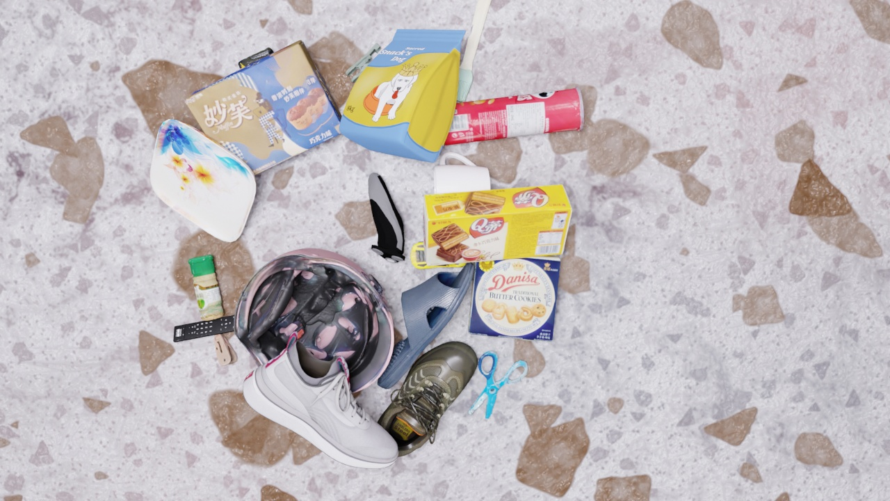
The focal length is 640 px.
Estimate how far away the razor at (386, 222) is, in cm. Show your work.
Opposite edges: (381, 176), (386, 259)
Real size parallel to the image plane ≈ 14.1 cm
Apparent size = √((386 − 381)² + (259 − 176)²) = 83 px
Distance from the camera = focal length × real size / apparent size = 640 × 14.1 / 83 = 108.7 cm
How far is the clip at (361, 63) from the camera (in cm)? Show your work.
Opposite edges: (348, 77), (380, 45)
Real size parallel to the image plane ≈ 7.7 cm
Apparent size = √((380 − 348)² + (77 − 45)²) = 45 px
Distance from the camera = focal length × real size / apparent size = 640 × 7.7 / 45 = 109.5 cm
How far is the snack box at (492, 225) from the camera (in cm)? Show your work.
Opposite edges: (414, 245), (567, 234)
Real size parallel to the image plane ≈ 24.9 cm
Apparent size = √((567 − 414)² + (245 − 234)²) = 153 px
Distance from the camera = focal length × real size / apparent size = 640 × 24.9 / 153 = 104.2 cm
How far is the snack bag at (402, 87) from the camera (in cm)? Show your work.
Opposite edges: (403, 29), (403, 157)
Real size parallel to the image plane ≈ 20.4 cm
Apparent size = 157 − 29 = 128 px
Distance from the camera = focal length × real size / apparent size = 640 × 20.4 / 128 = 102.0 cm
